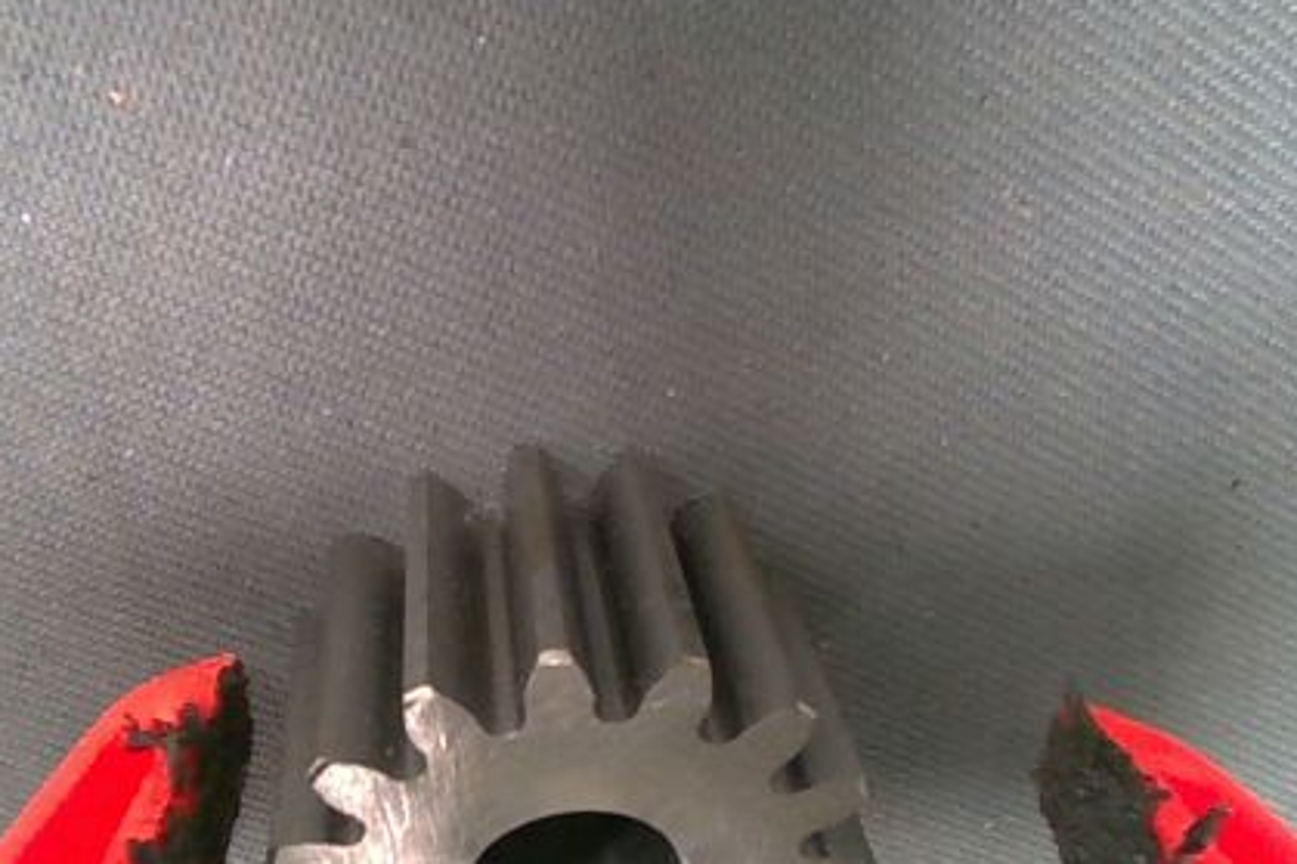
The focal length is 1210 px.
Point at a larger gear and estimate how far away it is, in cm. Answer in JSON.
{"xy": [571, 800], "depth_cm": 7.9}
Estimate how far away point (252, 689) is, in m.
0.104
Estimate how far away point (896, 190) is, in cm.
8.6
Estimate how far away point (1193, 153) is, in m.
0.087
